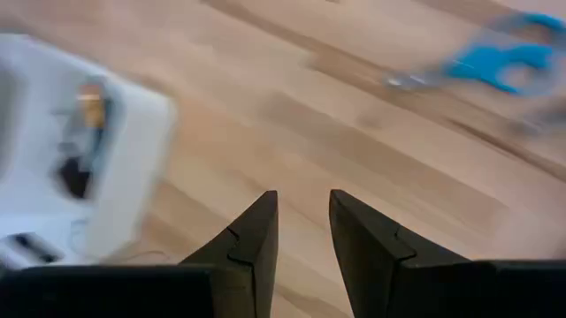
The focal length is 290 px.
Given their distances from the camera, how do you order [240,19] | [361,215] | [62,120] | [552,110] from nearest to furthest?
[361,215] < [552,110] < [240,19] < [62,120]

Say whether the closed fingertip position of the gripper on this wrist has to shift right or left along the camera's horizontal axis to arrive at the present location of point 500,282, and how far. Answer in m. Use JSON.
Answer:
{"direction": "right", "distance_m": 0.017}

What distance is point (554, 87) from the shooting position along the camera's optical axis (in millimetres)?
219

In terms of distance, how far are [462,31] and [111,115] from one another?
34.5 cm

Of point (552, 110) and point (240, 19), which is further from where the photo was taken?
point (240, 19)

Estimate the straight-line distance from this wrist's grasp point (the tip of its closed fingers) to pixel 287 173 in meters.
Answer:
0.17

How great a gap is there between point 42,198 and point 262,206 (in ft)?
1.21

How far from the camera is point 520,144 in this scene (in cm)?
22.9

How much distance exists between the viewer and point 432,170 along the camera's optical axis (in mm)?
247

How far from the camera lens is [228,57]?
0.28m

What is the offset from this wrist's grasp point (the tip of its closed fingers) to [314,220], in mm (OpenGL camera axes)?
(22, -41, -169)

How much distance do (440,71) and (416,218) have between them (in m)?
0.13

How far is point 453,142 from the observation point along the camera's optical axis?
0.791 ft

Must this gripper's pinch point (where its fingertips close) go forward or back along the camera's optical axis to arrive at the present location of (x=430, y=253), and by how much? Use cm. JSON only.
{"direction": "back", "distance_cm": 4.8}

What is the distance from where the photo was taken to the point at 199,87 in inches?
11.68

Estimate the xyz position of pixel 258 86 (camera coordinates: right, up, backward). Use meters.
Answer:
(-0.022, 0.071, -0.280)

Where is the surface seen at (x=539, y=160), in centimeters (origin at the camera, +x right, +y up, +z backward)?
(20.6, -0.1, -22.6)

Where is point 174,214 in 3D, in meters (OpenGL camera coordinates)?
(-0.118, -0.062, -0.319)

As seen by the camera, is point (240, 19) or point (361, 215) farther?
point (240, 19)

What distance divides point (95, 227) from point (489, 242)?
403 millimetres

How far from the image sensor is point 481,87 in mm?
232

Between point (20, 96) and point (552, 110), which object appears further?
point (20, 96)

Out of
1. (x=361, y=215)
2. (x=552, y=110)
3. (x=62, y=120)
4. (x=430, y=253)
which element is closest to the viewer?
(x=430, y=253)

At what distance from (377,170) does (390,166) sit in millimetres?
12

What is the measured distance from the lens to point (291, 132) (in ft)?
0.91

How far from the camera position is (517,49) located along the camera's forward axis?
221 millimetres

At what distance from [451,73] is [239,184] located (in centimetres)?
21.6
